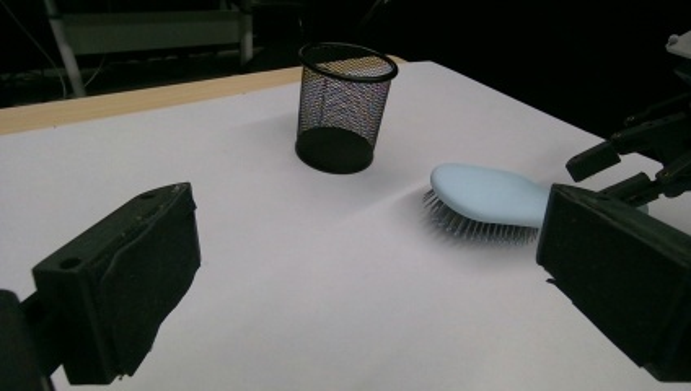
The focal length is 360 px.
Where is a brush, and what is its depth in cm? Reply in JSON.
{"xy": [486, 202], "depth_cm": 27.7}
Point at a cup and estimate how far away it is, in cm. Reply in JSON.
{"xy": [346, 123], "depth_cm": 31.2}
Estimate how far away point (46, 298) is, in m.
0.06
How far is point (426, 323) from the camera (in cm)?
23.2
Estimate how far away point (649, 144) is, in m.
0.29
